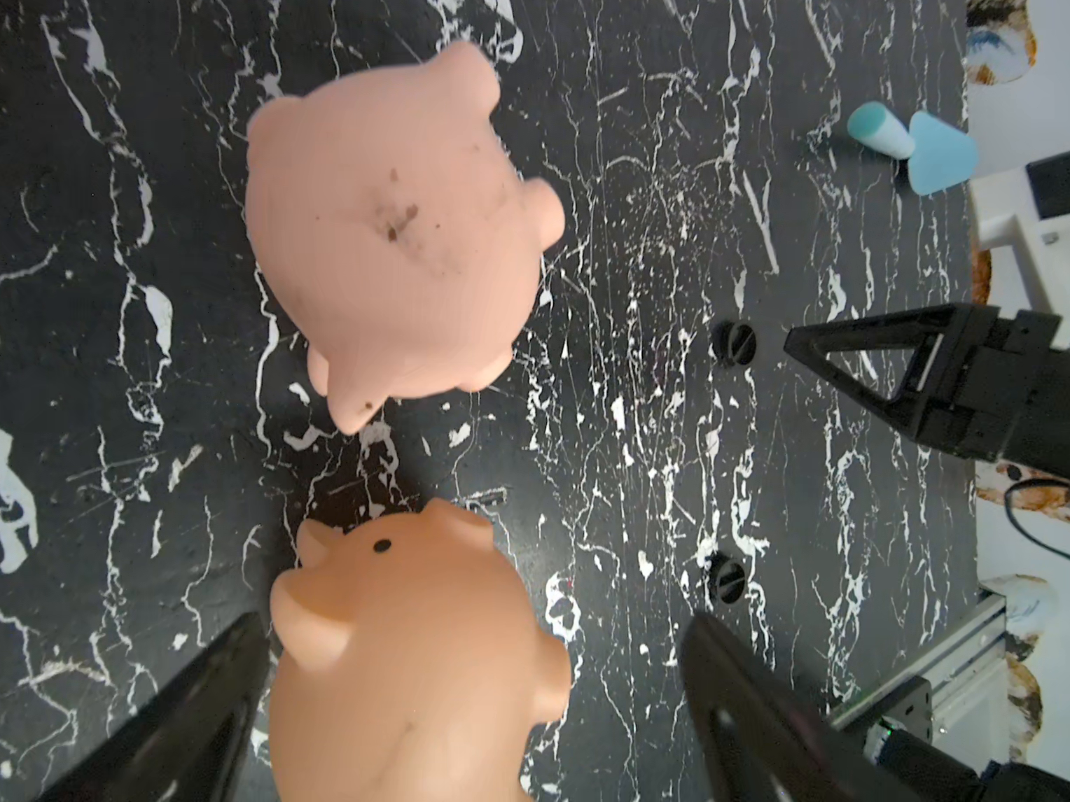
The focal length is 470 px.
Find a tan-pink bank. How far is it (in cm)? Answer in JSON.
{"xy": [398, 229], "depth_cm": 14.1}
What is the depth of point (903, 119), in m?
0.439
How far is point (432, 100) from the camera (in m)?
0.148
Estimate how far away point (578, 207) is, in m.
0.286
